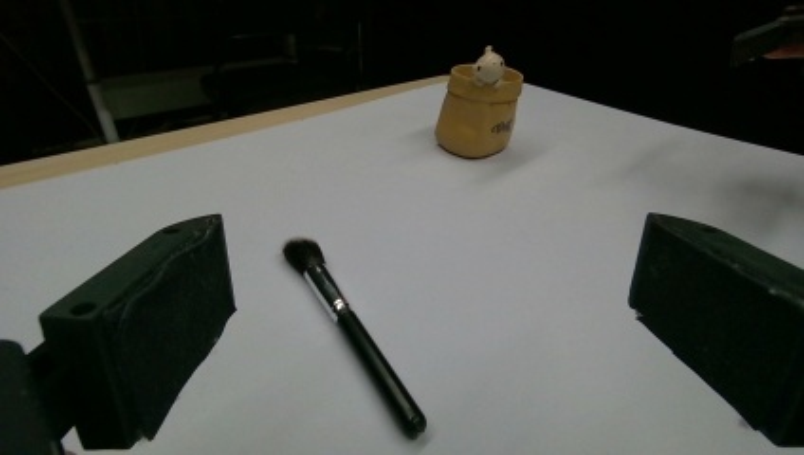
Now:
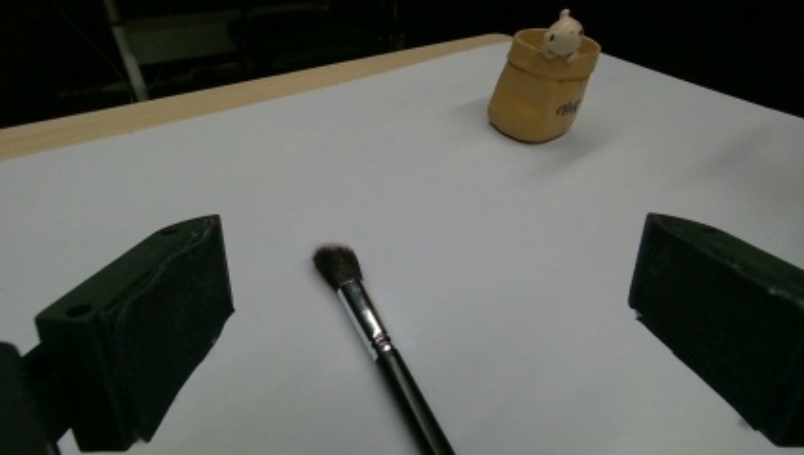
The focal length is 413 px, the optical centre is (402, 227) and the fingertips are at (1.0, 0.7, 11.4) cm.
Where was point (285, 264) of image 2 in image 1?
[258, 258]
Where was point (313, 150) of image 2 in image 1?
[282, 170]
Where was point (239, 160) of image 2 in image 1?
[216, 181]
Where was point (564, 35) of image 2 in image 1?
[488, 66]
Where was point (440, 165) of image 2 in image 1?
[394, 178]
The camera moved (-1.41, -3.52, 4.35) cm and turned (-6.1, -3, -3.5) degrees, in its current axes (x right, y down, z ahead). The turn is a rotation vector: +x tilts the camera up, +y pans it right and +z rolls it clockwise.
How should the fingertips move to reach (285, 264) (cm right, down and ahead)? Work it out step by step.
Same point in image 1: (258, 258)
Lens distortion: small
Without the rotation = (258, 258) rotated by (6.1, 3, 3.5) degrees = (282, 206)
Disparity in y = 206 - 264 = -58 px
Pixels from centre = 206 - 227 = -21 px
Depth = (focal length * move down - pixels from centre * move ahead) / disparity = (413 * (-3.52) - (-21) * 4.35) / (-58) = (-1453.76 - (-91.35)) / (-58) = -1362.41 / (-58) = 23.5 cm
Right of the camera = (x - centre x) * depth / focal length = (285 - 402) * 23.5 / 413 = -6.7 cm
Down from the camera = (y - centre y) * depth / focal length = (264 - 227) * 23.5 / 413 = 2.1 cm
From the fingertips = (right, down, depth) - fingertips = (-6.7, 2.1, 23.5) - (1.0, 0.7, 11.4) = (-7.7, 1.4, 12.1) cm
Between the fingers? no
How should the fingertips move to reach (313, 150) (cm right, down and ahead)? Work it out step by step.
Same point in image 1: (282, 170)
Lens distortion: small
Without the rotation = (282, 170) rotated by (6.1, 3, 3.5) degrees = (308, 119)
Disparity in y = 119 - 150 = -31 px
Pixels from centre = 119 - 227 = -108 px
Depth = (focal length * move down - pixels from centre * move ahead) / disparity = (413 * (-3.52) - (-108) * 4.35) / (-31) = (-1453.76 - (-469.8)) / (-31) = -983.96 / (-31) = 31.7 cm
Right of the camera = (x - centre x) * depth / focal length = (313 - 402) * 31.7 / 413 = -6.8 cm
Down from the camera = (y - centre y) * depth / focal length = (150 - 227) * 31.7 / 413 = -5.9 cm
From the fingertips = (right, down, depth) - fingertips = (-6.8, -5.9, 31.7) - (1.0, 0.7, 11.4) = (-7.8, -6.6, 20.3) cm
Between the fingers? no
